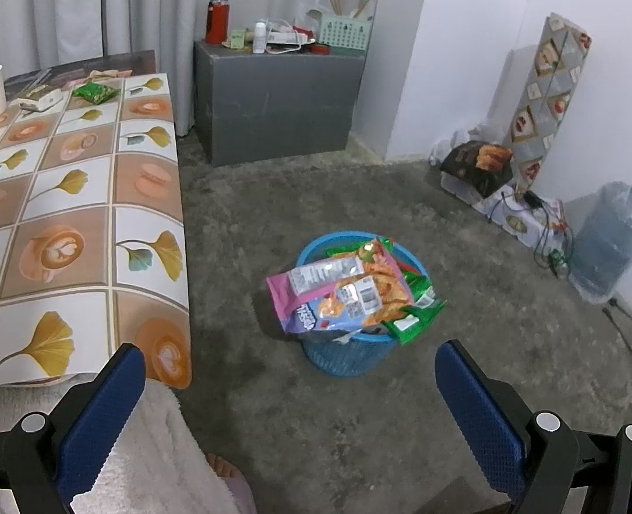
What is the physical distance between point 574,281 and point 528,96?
70.9cm

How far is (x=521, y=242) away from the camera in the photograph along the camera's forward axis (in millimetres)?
1187

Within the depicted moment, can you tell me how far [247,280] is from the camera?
0.879 meters

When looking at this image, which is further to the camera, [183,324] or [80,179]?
[80,179]

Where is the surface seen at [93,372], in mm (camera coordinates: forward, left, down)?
(183, 136, 72)

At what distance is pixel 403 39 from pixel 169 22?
852mm

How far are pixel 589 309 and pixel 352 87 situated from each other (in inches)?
47.02

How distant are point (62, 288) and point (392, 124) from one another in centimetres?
132.7

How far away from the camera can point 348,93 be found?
124.9 cm

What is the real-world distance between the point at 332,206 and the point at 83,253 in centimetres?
94.9

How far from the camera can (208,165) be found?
122.1cm

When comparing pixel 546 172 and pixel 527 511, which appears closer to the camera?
pixel 527 511

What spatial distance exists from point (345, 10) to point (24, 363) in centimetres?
138.1

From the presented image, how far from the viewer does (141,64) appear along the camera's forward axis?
0.787 meters

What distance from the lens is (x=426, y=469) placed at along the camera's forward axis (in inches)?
23.46

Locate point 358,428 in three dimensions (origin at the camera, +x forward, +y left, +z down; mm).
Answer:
(649, -87, 336)

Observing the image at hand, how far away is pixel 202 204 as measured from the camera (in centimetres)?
105.9

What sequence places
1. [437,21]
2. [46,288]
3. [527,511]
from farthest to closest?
[437,21]
[46,288]
[527,511]

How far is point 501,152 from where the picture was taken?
117.3cm

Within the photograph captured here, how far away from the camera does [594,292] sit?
101.5cm

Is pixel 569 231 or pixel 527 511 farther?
pixel 569 231

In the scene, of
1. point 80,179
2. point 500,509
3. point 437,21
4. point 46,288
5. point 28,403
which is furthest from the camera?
point 437,21

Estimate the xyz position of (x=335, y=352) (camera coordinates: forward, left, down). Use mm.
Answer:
(655, -37, 177)
